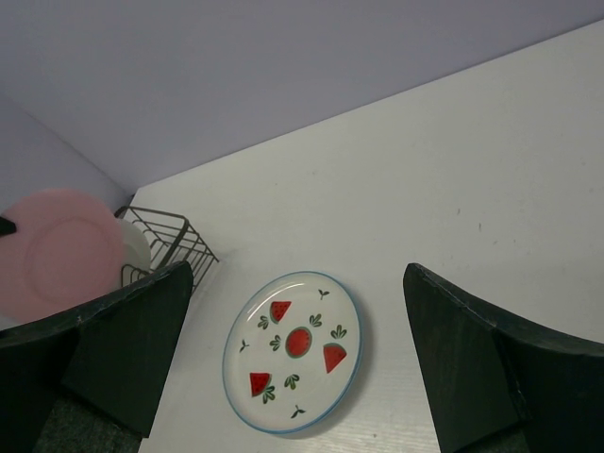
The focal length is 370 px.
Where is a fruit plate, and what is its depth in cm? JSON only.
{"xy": [294, 342], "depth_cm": 48.0}
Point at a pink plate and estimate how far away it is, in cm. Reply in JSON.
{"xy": [61, 259], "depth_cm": 49.5}
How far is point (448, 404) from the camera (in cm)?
10.2
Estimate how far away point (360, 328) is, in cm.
43.3
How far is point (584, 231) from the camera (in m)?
0.390
